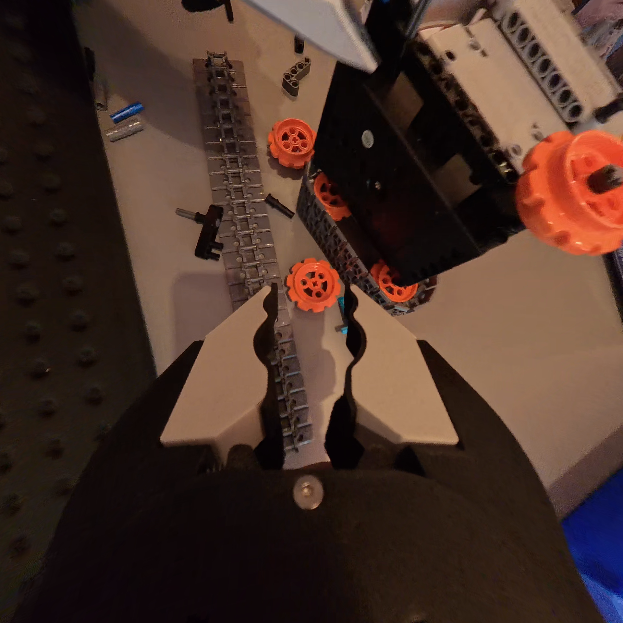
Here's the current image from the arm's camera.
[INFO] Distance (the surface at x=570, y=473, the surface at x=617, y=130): 25.8cm.
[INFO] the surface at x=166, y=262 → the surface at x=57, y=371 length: 8.9cm.
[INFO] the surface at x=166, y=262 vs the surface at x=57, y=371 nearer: The surface at x=57, y=371.
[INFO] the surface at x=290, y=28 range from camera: 9.6cm.
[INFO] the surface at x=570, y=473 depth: 22.1cm.
